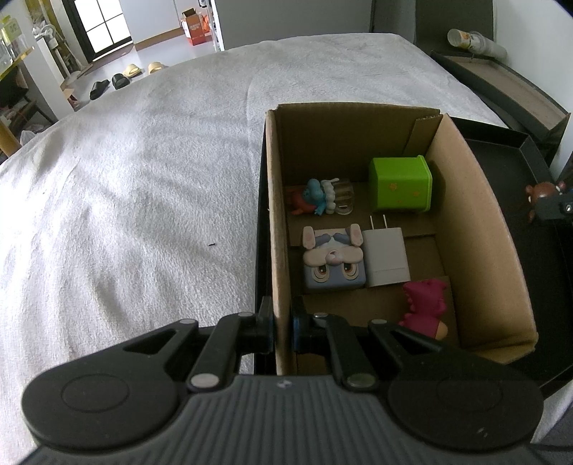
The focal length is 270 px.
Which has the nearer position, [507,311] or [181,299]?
[507,311]

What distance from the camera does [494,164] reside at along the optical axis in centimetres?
26.8

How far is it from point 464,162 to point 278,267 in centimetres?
15.9

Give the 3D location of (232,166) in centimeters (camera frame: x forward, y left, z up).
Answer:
(27.3, 5.4, 7.6)

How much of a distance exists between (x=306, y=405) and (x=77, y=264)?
0.310 metres

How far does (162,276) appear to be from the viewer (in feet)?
0.723

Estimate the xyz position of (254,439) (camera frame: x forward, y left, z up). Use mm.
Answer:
(40, 6, -38)

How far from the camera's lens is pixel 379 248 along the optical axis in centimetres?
19.0

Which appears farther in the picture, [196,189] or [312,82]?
[312,82]

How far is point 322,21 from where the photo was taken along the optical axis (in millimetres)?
1181

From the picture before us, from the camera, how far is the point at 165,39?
193.8 centimetres

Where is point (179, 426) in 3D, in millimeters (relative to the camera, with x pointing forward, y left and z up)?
(41, 21, -38)

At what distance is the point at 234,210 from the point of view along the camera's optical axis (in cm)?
24.7

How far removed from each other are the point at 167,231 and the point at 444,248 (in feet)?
0.822

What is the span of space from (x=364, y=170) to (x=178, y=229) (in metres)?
0.179

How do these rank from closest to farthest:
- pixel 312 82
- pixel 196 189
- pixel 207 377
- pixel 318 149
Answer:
pixel 207 377 → pixel 318 149 → pixel 196 189 → pixel 312 82

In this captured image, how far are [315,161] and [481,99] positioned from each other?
0.465 metres

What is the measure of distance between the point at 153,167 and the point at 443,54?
0.695m

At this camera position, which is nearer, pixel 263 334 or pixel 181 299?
pixel 263 334

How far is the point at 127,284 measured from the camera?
224 millimetres

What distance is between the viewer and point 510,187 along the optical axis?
25.2 cm

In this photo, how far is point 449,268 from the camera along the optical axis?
0.191 m

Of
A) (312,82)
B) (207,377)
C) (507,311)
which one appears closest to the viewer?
(207,377)
